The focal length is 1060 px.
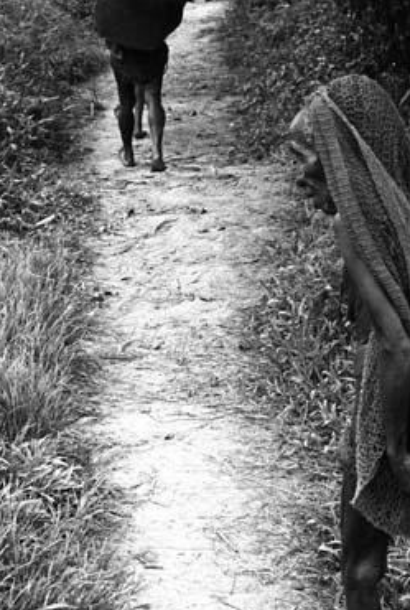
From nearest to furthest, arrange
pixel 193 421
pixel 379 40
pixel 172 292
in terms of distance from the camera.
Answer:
pixel 193 421
pixel 172 292
pixel 379 40

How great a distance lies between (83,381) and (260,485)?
118 centimetres

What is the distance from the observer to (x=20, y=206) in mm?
7075

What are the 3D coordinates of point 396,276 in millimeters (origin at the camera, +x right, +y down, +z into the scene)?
(429, -65, 2395)

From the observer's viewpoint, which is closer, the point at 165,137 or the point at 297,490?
the point at 297,490

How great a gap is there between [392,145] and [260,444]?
2.37 meters

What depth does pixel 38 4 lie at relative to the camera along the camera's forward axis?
425 inches

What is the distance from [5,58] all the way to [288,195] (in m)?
3.30

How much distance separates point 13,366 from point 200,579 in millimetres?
1255

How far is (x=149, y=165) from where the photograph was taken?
26.6 feet

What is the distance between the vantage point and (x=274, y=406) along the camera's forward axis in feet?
16.1

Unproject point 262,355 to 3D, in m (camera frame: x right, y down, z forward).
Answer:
(0.29, 0.25, 5.30)

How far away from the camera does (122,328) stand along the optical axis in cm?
565

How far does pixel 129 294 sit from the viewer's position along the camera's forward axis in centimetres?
606

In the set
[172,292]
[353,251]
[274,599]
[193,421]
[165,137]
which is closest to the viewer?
[353,251]

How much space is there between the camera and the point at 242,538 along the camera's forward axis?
13.1 feet

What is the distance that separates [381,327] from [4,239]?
4331 millimetres

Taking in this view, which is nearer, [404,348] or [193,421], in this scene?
[404,348]

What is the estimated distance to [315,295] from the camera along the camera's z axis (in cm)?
543

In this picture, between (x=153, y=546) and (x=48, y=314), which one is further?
(x=48, y=314)

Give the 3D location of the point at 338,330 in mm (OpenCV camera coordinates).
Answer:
(648, 124, 5188)

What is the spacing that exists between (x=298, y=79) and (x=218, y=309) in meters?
3.71

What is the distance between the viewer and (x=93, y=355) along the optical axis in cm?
533
